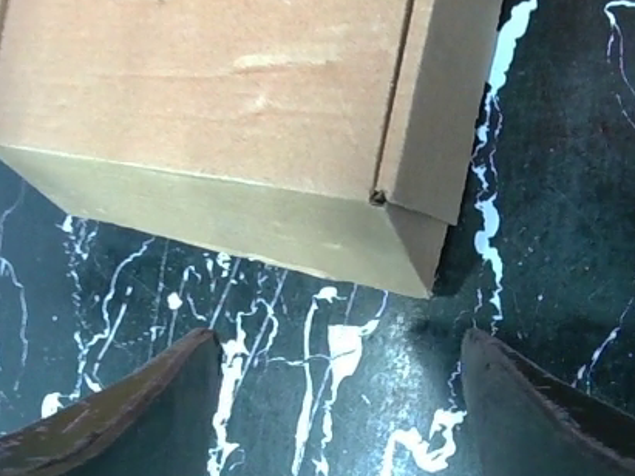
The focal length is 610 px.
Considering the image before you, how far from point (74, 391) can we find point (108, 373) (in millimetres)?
24

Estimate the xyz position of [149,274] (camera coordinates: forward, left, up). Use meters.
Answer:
(0.255, 0.070, -0.015)

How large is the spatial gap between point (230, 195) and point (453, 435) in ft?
0.325

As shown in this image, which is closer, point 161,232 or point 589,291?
point 589,291

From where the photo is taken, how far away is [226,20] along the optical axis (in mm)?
176

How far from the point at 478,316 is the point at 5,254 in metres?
0.241

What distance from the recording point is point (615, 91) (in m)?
0.168

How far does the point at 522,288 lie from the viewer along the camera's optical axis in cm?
17.5

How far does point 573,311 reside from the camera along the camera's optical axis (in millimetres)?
167

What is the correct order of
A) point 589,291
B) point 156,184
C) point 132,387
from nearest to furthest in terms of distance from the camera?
point 132,387 → point 589,291 → point 156,184

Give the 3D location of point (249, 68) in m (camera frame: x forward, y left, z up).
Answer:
(0.170, 0.018, 0.046)

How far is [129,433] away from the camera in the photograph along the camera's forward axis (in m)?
0.088

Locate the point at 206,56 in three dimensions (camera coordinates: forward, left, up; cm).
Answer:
(17.9, 3.2, 5.2)

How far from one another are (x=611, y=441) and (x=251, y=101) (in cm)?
12.5

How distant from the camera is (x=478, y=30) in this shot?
0.172 m

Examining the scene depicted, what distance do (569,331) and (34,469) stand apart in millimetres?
143

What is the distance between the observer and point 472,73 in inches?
6.87

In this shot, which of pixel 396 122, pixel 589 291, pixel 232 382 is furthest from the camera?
pixel 232 382

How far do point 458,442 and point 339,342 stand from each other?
0.051 m

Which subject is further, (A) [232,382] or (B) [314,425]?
(A) [232,382]

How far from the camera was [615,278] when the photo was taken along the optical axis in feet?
0.533

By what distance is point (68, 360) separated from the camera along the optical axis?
0.276 metres

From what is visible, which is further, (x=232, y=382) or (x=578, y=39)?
(x=232, y=382)
